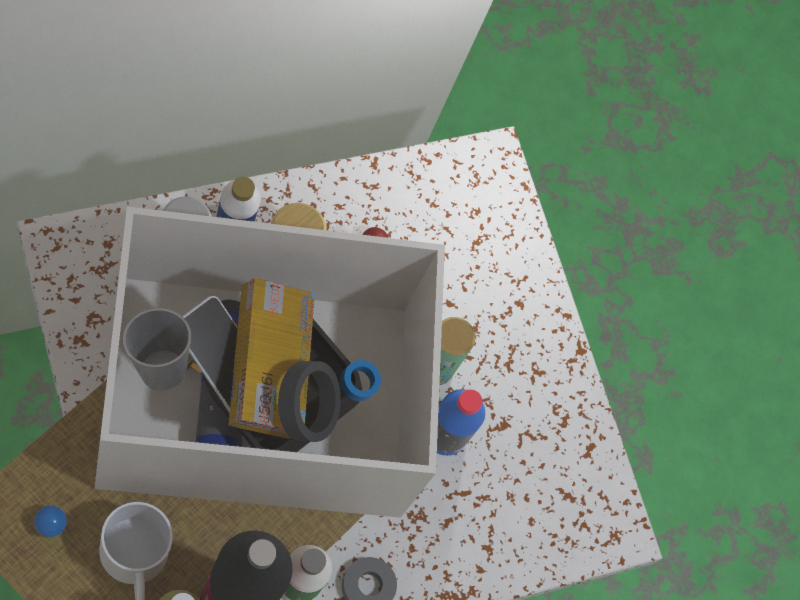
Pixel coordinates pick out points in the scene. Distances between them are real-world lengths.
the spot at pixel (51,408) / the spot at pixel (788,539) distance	1.44m
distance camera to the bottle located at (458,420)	2.23m
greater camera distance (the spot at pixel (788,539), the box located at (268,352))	the spot at pixel (788,539)
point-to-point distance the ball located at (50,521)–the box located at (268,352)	0.34m
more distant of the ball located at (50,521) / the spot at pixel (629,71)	the spot at pixel (629,71)
